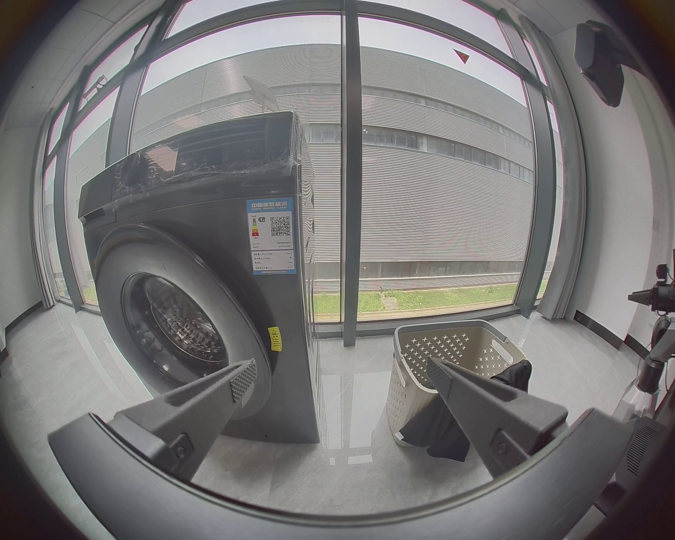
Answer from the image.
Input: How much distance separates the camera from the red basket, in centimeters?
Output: Not in the image.
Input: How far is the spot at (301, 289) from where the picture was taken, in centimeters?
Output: 27.5 centimetres.
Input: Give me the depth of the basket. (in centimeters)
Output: 56.2 centimetres.
